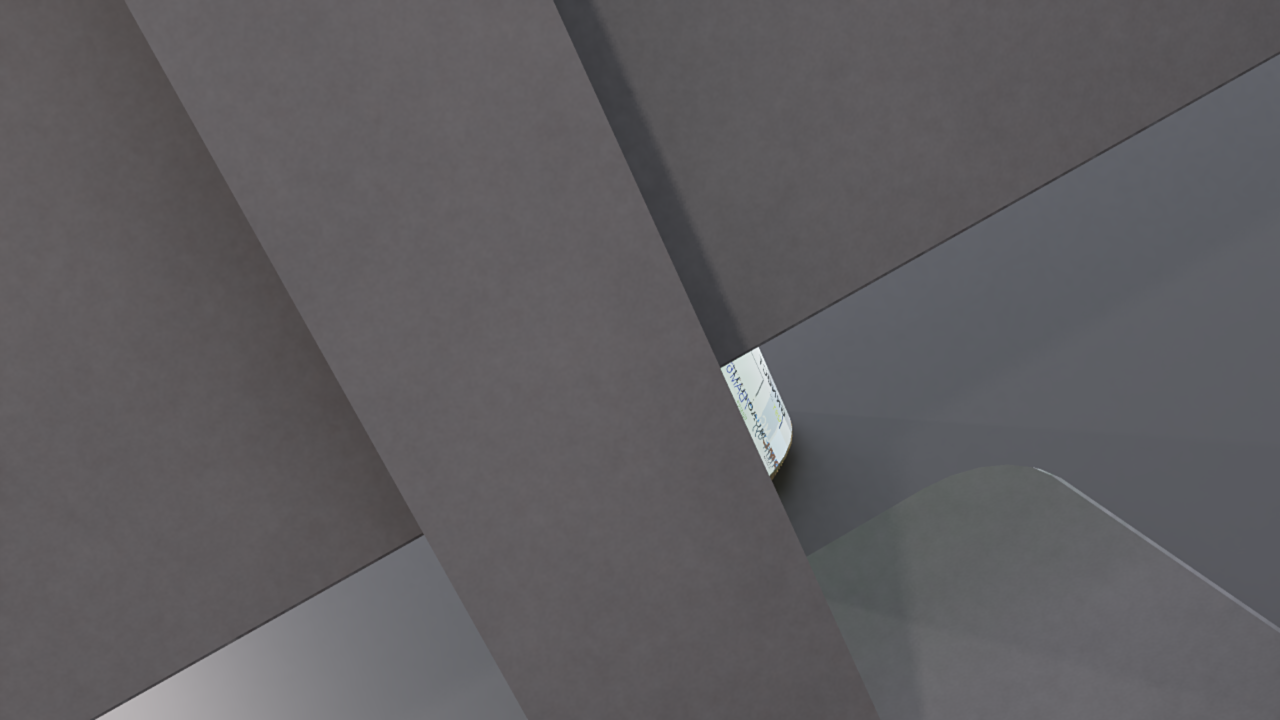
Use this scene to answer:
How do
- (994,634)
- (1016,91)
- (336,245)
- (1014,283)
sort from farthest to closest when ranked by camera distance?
(1014,283) → (994,634) → (1016,91) → (336,245)

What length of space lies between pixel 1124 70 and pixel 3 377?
204mm

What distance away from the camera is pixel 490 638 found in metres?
0.302

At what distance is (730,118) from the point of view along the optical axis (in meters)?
0.316

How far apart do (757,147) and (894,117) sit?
2.6cm

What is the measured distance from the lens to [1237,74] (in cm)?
34.6

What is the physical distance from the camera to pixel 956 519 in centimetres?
43.9

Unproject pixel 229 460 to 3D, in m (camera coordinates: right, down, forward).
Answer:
(-0.068, 0.017, 0.307)

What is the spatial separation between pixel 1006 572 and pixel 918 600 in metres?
0.021

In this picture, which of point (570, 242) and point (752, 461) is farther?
point (752, 461)

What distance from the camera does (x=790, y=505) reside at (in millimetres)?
495

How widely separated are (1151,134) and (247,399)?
385mm

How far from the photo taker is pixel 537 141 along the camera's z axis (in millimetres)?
279

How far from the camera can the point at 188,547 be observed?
12.16 inches

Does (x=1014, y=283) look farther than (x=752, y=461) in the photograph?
Yes

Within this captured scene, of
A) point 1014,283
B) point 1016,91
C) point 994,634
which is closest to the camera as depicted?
point 1016,91

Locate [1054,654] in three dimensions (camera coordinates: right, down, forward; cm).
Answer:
(8.6, 6.1, 38.2)

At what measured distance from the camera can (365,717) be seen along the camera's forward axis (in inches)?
19.32

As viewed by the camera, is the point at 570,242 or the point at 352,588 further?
the point at 352,588

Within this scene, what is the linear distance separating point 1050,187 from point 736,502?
322mm

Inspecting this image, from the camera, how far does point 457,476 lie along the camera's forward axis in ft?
0.956

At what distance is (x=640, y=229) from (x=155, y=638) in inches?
4.30

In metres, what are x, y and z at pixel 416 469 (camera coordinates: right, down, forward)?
(-0.035, 0.017, 0.289)
